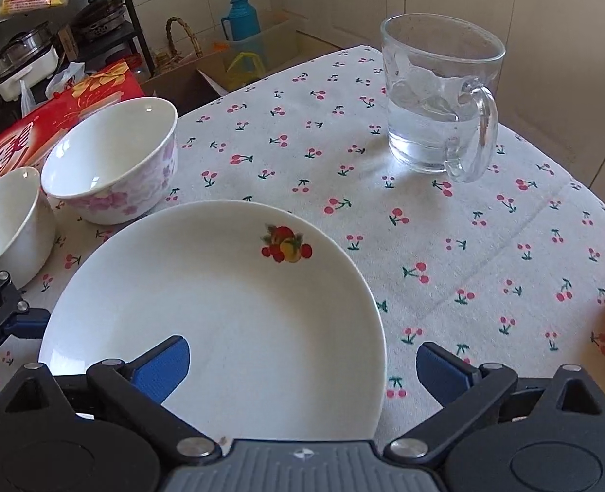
depth margin the red box at pixel (24, 139) over the plain white bowl at pixel (0, 222)	19.0 cm
distance from camera to the pink-flowered bowl at pixel (114, 158)	26.8 cm
camera depth of the spot at (319, 39)	142.0 cm
